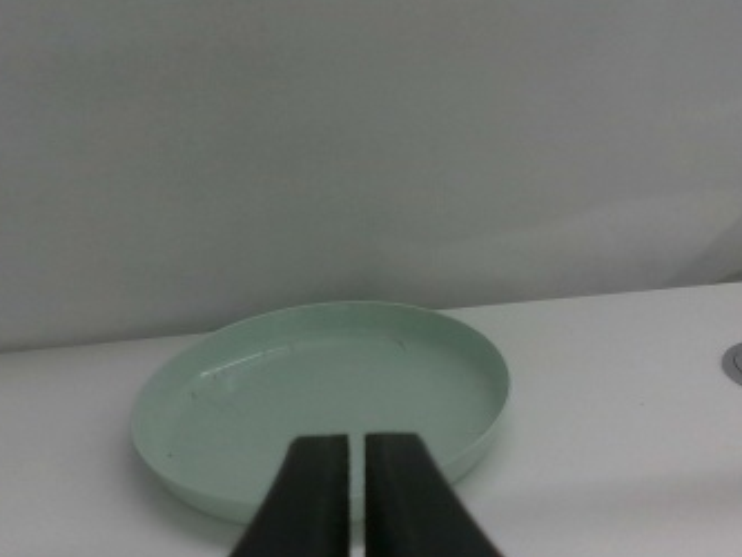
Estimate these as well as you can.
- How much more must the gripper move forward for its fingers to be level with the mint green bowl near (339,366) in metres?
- It's 0.391m.
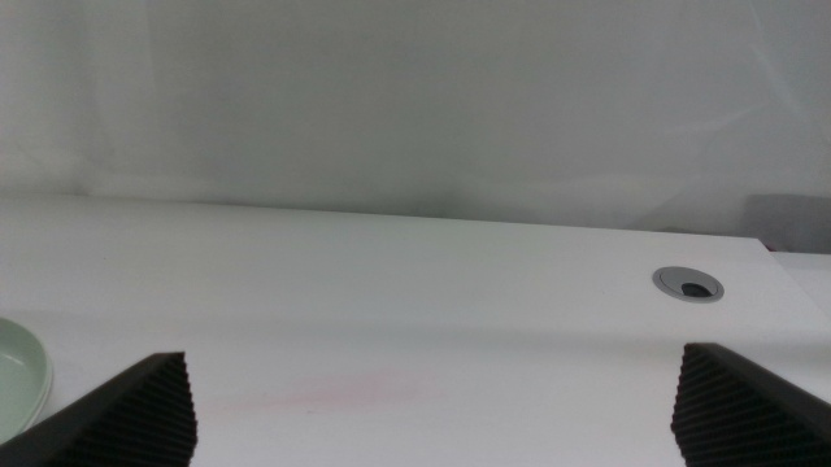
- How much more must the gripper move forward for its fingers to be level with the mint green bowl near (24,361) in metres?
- It's 0.215m.
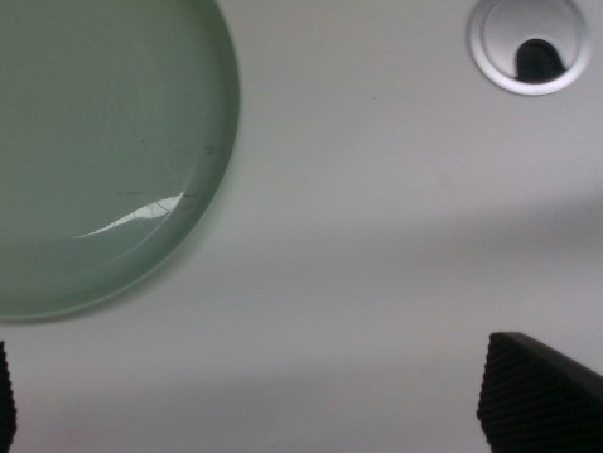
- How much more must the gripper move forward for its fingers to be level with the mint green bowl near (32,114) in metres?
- It's 0.164m.
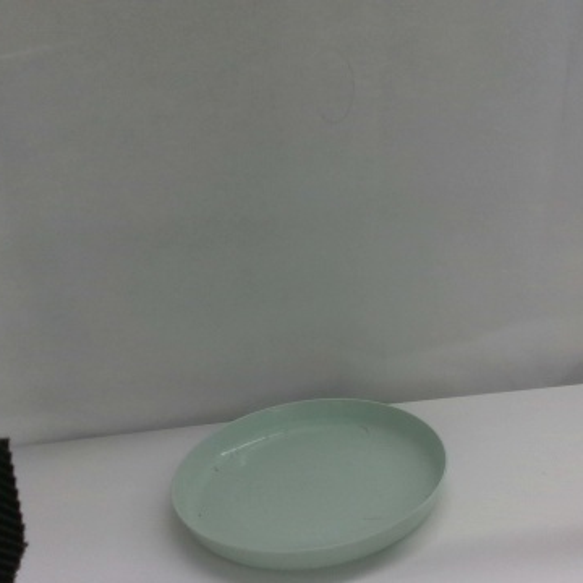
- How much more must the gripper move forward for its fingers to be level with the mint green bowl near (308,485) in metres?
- It's 0.329m.
